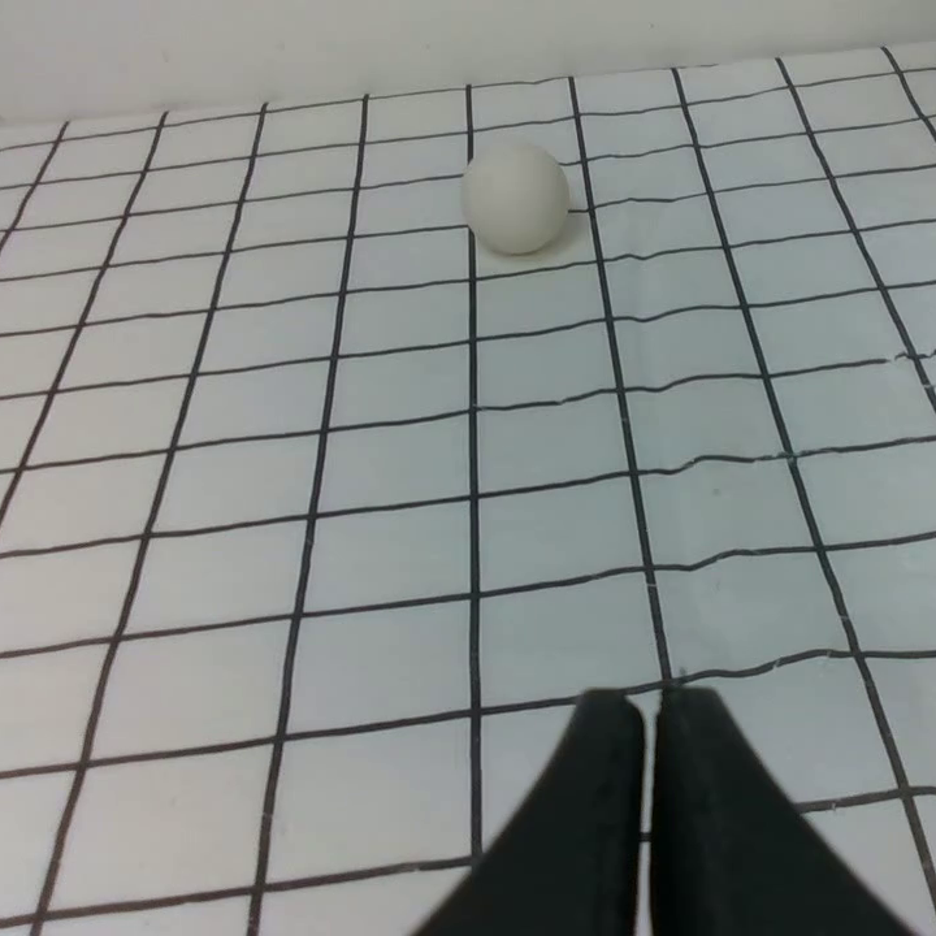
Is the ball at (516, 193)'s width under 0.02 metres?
No.
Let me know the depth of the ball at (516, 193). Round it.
42 centimetres.
